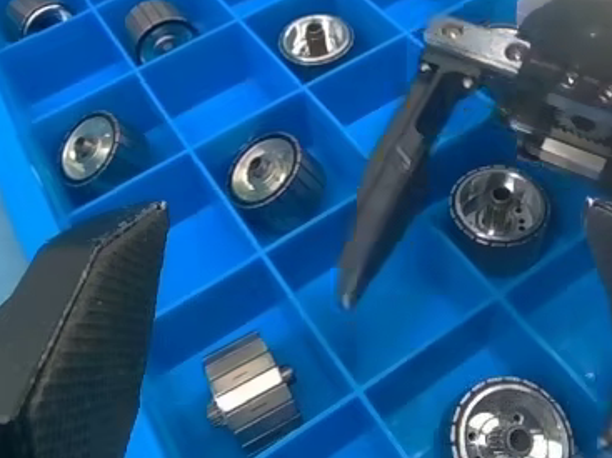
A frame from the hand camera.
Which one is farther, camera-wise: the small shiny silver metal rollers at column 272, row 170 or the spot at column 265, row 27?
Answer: spot at column 265, row 27
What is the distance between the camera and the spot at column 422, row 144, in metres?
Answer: 0.186
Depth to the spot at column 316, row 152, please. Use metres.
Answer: 0.272
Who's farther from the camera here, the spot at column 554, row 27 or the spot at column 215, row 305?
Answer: spot at column 215, row 305
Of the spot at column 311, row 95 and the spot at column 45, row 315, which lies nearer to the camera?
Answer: spot at column 45, row 315
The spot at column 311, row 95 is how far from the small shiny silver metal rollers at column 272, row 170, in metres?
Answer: 0.035
